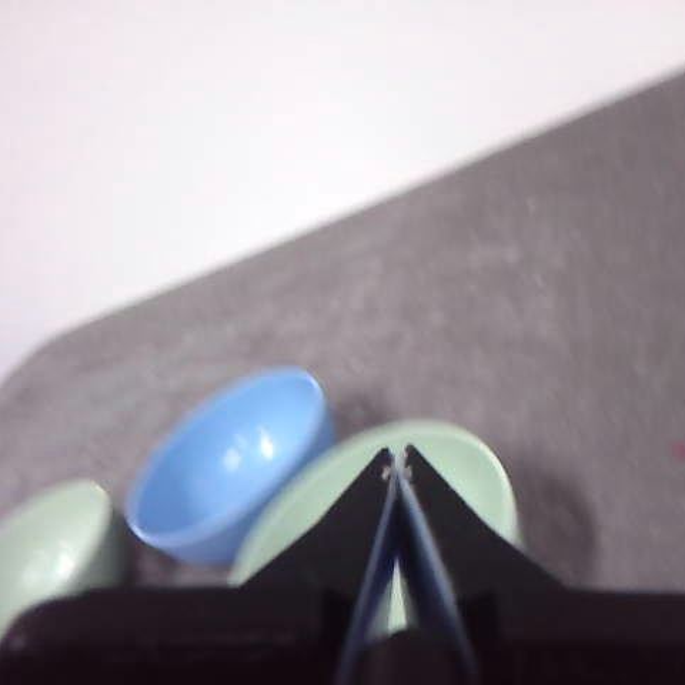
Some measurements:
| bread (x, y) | can't see any bread |
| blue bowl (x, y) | x=231, y=463 |
